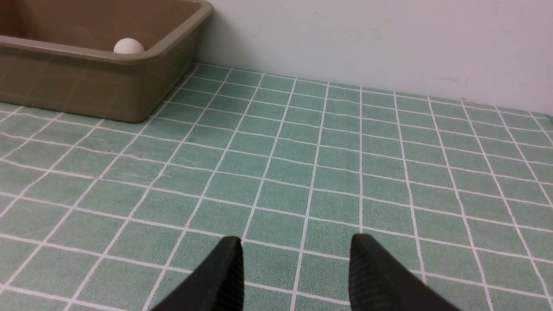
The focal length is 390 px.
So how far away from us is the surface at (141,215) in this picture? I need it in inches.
13 inches
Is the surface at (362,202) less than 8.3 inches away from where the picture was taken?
No
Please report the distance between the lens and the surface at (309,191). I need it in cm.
37 centimeters
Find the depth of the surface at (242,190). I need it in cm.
36 centimeters
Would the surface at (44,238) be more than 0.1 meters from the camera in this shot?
Yes
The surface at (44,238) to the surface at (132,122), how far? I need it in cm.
17 centimeters
